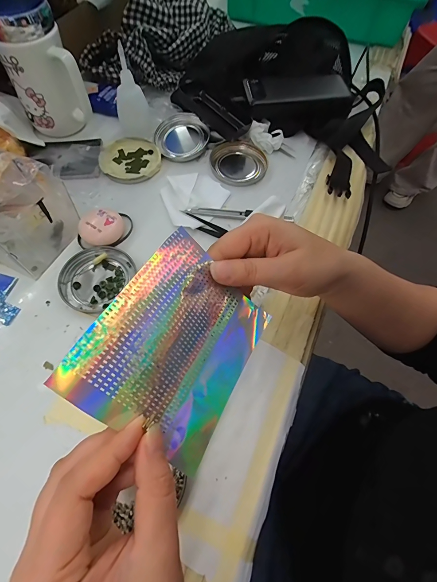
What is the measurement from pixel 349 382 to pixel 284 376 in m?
0.246

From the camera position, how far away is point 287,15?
1.957ft

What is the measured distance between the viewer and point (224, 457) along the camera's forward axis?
25.7 cm

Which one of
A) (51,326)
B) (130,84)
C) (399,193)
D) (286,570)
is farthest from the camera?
(399,193)

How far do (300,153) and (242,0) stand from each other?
402mm

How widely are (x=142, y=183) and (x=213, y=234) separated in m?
0.122

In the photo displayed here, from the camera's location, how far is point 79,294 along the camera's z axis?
0.324 m

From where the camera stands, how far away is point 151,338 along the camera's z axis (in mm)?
183

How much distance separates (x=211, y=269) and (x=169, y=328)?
0.051 metres

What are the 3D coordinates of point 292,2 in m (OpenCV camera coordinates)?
(0.141, -0.550, 0.577)

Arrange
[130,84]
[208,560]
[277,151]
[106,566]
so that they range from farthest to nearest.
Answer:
[277,151] → [130,84] → [208,560] → [106,566]

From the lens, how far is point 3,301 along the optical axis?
316mm

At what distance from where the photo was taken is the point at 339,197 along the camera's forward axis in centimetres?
38.3

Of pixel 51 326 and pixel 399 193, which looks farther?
pixel 399 193

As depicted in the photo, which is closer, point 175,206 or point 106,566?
point 106,566

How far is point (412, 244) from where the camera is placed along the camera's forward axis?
1473 millimetres

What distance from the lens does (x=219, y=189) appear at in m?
0.399

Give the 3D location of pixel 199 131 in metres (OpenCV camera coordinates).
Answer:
(-0.027, -0.229, 0.436)

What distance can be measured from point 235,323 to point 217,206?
0.667 ft

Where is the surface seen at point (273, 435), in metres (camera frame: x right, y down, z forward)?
(0.049, 0.129, 0.270)

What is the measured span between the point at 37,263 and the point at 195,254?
0.221 meters

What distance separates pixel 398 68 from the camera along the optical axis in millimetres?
589

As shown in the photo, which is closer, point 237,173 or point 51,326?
point 51,326
